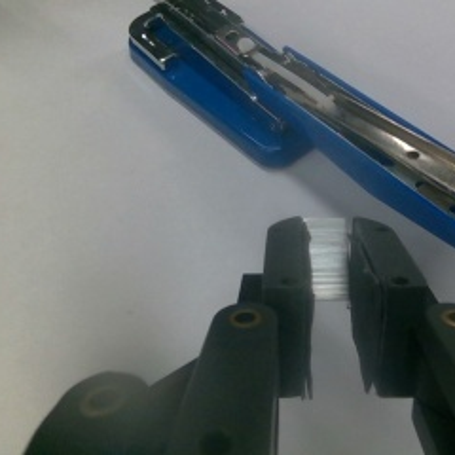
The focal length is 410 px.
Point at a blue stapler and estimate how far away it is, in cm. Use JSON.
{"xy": [272, 99], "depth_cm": 17.1}
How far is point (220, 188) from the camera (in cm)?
18.0
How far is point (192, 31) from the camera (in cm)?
19.9
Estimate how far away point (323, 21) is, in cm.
24.2
